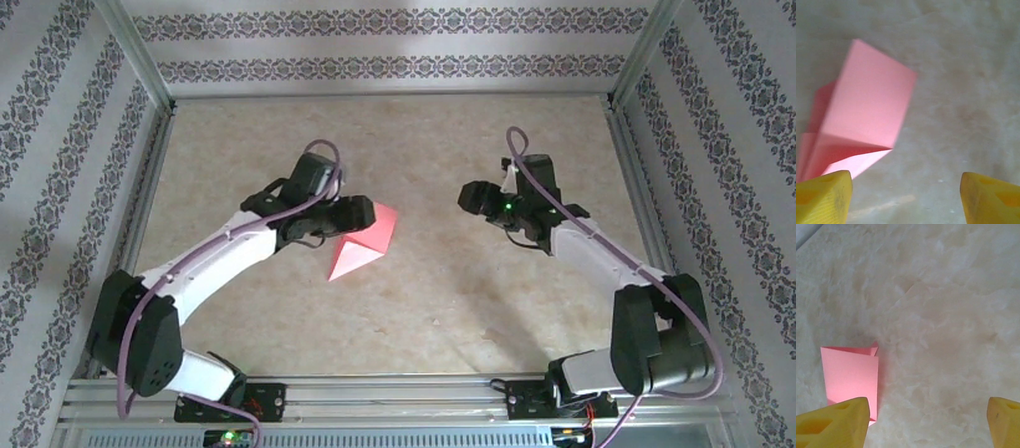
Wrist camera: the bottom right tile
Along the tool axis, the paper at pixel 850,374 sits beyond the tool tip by 152 millimetres.
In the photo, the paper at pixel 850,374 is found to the left of the gripper.
